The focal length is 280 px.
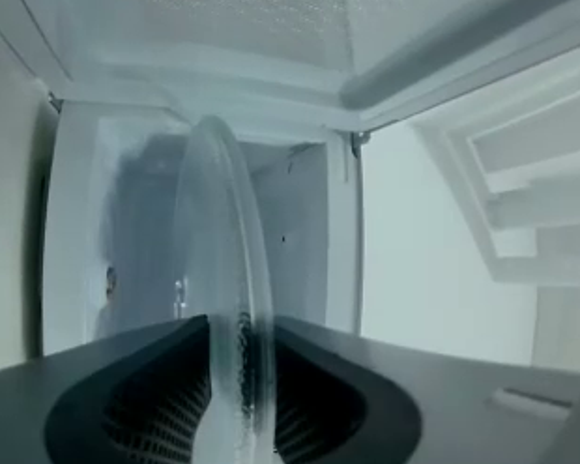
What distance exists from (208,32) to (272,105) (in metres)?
0.066

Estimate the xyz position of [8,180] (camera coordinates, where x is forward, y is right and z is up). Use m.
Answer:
(0.113, -0.163, 0.024)

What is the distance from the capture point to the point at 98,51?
3.80 inches

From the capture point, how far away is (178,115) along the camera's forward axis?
16.7 cm

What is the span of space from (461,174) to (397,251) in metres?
0.435

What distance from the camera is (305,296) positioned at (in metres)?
0.254

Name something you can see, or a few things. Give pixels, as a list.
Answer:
- plate (219, 251)

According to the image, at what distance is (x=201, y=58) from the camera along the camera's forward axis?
12.0 centimetres

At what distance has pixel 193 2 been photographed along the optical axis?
0.083 meters

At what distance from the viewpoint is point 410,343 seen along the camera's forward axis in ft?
2.481

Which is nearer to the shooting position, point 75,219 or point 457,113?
point 75,219

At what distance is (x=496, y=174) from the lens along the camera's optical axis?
0.989 metres

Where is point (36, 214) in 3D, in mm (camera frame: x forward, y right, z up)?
(148, -174, 6)

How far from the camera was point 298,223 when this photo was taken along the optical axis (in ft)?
0.898

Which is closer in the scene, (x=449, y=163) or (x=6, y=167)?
(x=6, y=167)

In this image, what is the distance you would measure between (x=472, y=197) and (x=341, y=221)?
3.126 feet

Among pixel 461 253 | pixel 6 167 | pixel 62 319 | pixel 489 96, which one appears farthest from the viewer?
pixel 461 253

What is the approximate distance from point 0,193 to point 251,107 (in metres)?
0.162
